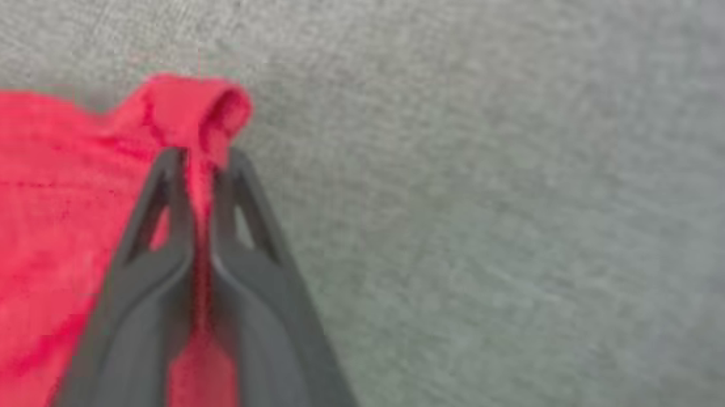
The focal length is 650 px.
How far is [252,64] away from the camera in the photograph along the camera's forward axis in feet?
0.43

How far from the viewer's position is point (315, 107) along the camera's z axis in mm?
133

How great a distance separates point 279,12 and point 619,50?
0.07m

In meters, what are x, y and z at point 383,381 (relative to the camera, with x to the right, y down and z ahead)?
(0.003, 0.034, 0.134)

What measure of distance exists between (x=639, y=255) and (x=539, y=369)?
0.095ft

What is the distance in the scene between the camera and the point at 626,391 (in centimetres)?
14.0

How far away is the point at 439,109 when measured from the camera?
0.446 ft

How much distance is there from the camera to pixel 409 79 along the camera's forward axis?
13.5 centimetres

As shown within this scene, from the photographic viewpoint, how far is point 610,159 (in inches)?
5.51

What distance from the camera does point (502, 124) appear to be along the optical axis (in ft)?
0.45

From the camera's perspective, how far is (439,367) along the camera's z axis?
135mm

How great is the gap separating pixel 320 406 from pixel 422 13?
9.3 centimetres

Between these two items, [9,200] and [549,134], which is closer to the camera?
[9,200]

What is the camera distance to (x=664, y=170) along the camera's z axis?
141mm

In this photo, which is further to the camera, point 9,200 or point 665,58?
point 665,58

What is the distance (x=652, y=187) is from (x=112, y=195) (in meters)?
0.10

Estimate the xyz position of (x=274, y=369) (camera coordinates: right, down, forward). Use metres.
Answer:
(-0.009, 0.018, 0.070)

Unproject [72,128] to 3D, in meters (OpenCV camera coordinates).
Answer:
(-0.056, -0.014, 0.118)

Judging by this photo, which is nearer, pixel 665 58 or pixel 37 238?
pixel 37 238

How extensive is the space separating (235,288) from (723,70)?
0.375ft
